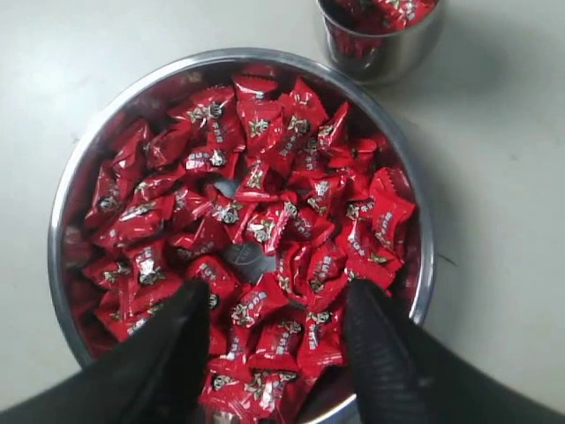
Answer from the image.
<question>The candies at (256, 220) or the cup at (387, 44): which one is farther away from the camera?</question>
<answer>The candies.</answer>
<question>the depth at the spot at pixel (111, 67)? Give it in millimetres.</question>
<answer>323 millimetres.</answer>
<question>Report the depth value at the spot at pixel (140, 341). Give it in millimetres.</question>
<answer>83 millimetres.</answer>
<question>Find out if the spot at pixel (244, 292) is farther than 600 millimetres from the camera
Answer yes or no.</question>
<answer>No.</answer>
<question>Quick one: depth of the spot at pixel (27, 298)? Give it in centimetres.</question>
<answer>31.6 centimetres.</answer>
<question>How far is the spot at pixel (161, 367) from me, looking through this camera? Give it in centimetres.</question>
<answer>7.4 centimetres.</answer>
